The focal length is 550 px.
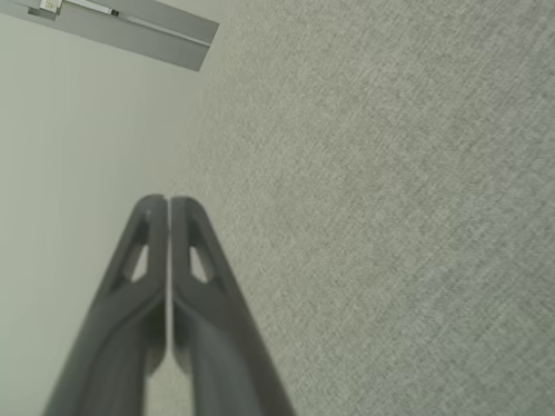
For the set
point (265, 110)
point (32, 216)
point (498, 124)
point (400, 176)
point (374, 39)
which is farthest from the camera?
point (32, 216)

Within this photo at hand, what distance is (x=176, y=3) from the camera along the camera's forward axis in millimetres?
691

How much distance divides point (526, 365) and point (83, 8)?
654 mm

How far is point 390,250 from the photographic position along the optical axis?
0.685 ft

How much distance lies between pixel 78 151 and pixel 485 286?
2.331 ft

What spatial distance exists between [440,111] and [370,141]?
32mm

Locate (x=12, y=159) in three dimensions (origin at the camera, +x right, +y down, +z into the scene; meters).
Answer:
(-0.391, -0.069, 0.760)

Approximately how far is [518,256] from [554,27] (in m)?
0.066

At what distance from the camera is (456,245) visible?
0.188 m

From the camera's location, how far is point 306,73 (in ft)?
0.904

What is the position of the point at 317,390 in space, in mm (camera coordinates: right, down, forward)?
(14, 70, 226)

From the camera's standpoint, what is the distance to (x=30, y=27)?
0.650 m

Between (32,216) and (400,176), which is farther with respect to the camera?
(32,216)

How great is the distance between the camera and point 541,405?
0.161 metres

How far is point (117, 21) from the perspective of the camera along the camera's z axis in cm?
68.2

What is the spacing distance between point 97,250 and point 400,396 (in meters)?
0.797

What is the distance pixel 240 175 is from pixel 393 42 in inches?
4.51

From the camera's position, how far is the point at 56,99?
0.723 m

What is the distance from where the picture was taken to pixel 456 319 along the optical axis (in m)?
0.184

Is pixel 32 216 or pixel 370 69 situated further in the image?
pixel 32 216

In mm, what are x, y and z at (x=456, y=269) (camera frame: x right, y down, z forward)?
(53, 18, 186)

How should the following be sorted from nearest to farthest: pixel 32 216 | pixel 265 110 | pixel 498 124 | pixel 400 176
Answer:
pixel 498 124, pixel 400 176, pixel 265 110, pixel 32 216
